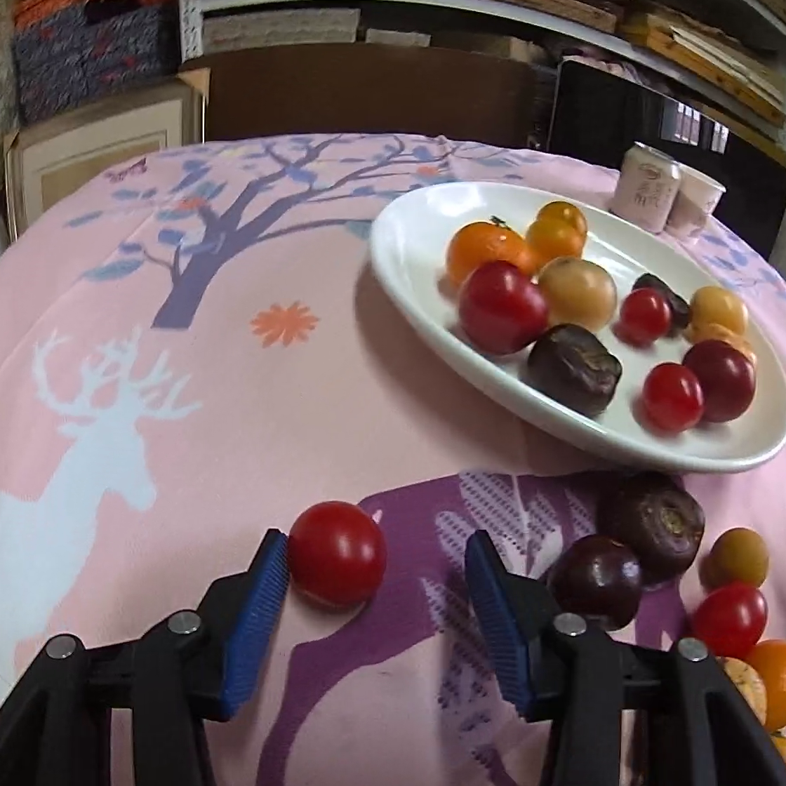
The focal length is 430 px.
[request] Sweeping the red tomato near 337,550 away from the red fruit near 505,313 means moving it which way in the image, right or left?
Options: right | left
[reply] left
[request] If this shot were displayed mirrored, like a selfie preview, is the red fruit near 505,313 on the left or right of the red tomato near 337,550?
Options: left | right
[reply] left
[request] Rejecting the object shown higher in the frame, which of the red tomato near 337,550 or the red fruit near 505,313 would be chosen?
Options: the red fruit | the red tomato
[reply] the red tomato
